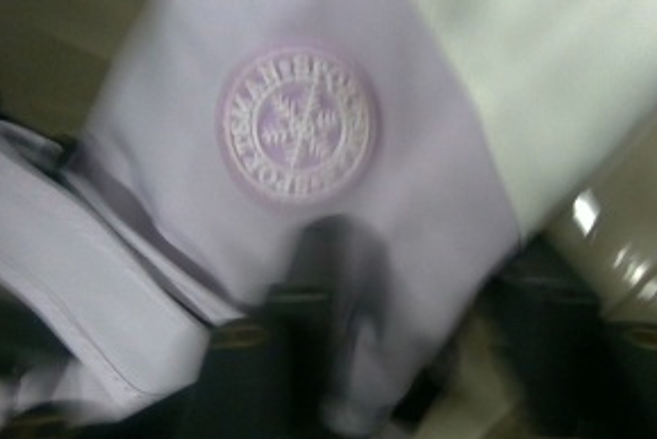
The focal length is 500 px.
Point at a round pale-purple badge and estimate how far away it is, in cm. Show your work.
Position in the image: (296, 126)
Edge pixels: (298, 48), (298, 203)
Apparent span = 203 − 48 = 155 px
True span ≈ 2.6 cm
Depth = focal length × true span / apparent span = 500 × 2.6 / 155 = 8.4 cm
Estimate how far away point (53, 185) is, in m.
0.08
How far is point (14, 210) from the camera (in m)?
0.08
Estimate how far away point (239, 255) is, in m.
0.09
